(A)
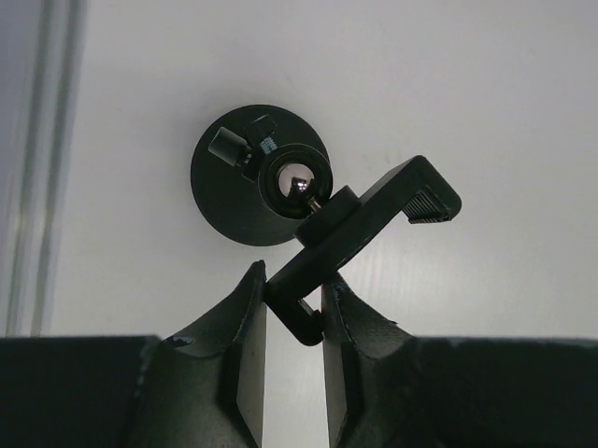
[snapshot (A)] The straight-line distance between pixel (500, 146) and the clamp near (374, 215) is 26.0 centimeters.
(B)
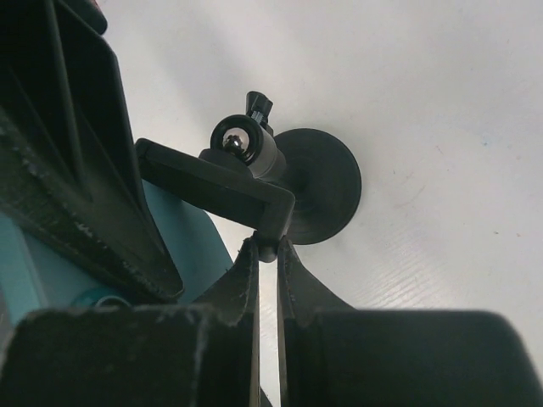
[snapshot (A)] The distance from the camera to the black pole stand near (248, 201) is 29.8 centimeters.
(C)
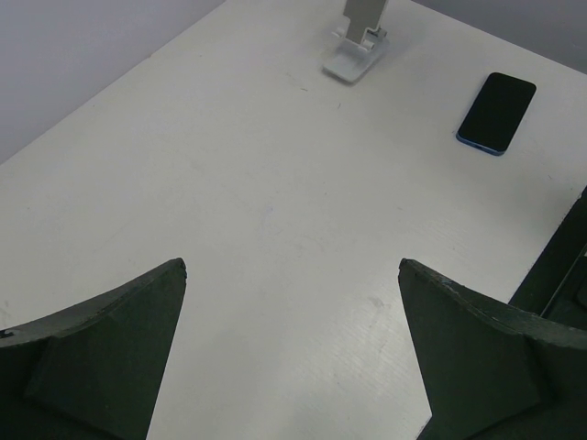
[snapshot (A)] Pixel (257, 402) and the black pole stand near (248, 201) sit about 20.9 centimeters from each other.
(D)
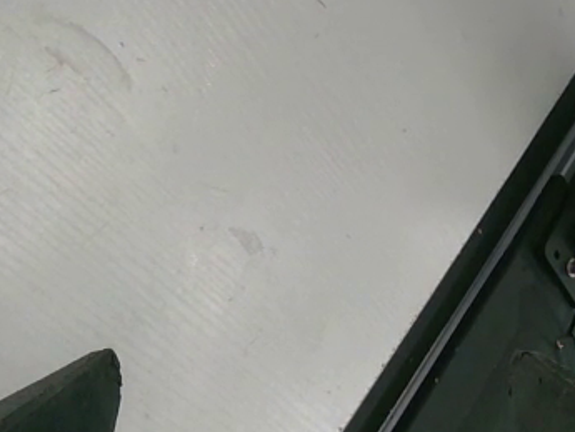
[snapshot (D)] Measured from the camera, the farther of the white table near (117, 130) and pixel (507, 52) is pixel (507, 52).
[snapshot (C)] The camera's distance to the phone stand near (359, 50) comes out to 58.4 centimeters.
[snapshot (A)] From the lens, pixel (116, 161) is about 30.1 centimeters away.
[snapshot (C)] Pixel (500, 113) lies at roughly 52.3 centimeters from the camera.
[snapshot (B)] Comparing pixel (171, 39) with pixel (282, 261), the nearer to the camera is pixel (282, 261).
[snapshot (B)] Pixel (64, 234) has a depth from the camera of 6.2 centimeters.
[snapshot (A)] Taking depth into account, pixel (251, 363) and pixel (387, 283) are 24.7 centimeters apart.
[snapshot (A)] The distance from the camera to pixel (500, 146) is 32.2 centimeters.
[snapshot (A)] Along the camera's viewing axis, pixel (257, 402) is 10.4 centimeters out.
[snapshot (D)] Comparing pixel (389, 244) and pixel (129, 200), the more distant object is pixel (389, 244).
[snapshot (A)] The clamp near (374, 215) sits 12.2 centimeters from the camera.
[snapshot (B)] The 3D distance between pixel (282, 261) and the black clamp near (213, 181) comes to 4.3 centimeters.
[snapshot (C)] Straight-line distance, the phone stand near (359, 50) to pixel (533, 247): 39.3 centimeters.
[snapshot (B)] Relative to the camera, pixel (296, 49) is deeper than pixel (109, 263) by 26.4 centimeters.
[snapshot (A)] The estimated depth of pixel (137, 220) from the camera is 30.6 centimeters.
